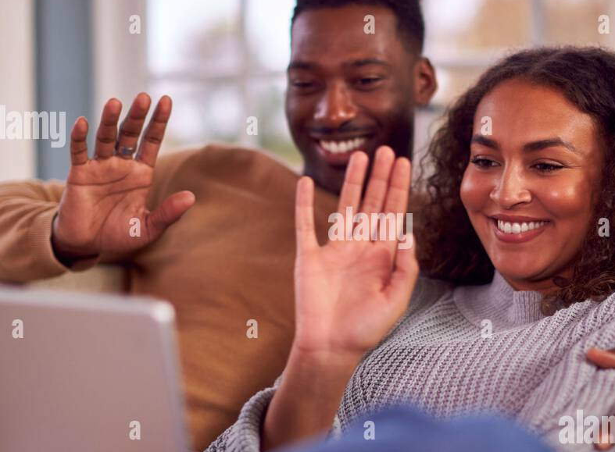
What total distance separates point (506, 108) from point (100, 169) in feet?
2.16

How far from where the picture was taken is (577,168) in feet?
4.17

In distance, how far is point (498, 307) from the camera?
1349 millimetres

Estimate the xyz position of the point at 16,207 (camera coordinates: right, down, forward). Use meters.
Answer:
(-0.50, -0.03, 1.64)

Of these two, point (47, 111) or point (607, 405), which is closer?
point (607, 405)

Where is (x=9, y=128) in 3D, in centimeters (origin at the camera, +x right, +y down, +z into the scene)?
(-92, -30, 296)

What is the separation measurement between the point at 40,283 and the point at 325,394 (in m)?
0.70

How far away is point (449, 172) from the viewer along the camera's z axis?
5.28ft

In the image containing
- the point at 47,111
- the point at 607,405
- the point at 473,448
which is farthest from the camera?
the point at 47,111

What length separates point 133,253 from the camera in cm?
169

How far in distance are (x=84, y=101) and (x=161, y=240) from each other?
4.95ft

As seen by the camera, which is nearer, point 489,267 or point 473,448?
point 473,448

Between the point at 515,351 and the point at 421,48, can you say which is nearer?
the point at 515,351

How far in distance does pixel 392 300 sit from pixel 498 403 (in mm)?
199

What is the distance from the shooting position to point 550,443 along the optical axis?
929 millimetres

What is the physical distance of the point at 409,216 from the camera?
5.32 ft

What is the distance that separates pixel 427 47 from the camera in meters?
2.74

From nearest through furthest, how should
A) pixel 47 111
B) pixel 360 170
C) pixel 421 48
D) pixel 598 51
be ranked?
pixel 360 170 < pixel 598 51 < pixel 421 48 < pixel 47 111

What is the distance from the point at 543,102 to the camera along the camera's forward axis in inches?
50.5

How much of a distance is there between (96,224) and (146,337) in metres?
0.88

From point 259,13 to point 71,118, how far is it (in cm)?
68

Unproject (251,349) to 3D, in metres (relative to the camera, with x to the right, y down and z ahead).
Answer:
(-0.09, 0.21, 1.55)

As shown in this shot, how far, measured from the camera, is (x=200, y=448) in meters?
1.49
